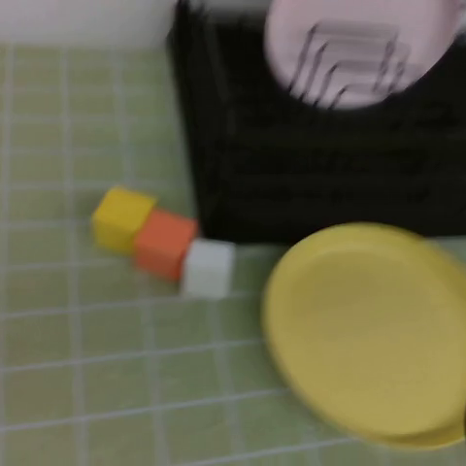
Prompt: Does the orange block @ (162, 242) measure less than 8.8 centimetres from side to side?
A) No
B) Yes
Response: B)

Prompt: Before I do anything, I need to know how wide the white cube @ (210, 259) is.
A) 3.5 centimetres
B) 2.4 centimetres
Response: A)

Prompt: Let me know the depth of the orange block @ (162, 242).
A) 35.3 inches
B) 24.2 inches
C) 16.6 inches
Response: C)

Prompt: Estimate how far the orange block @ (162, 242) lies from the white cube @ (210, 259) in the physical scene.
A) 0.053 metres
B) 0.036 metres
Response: B)

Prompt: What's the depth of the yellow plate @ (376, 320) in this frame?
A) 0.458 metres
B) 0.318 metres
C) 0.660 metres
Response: A)

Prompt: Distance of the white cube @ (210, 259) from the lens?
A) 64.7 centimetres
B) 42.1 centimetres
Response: B)

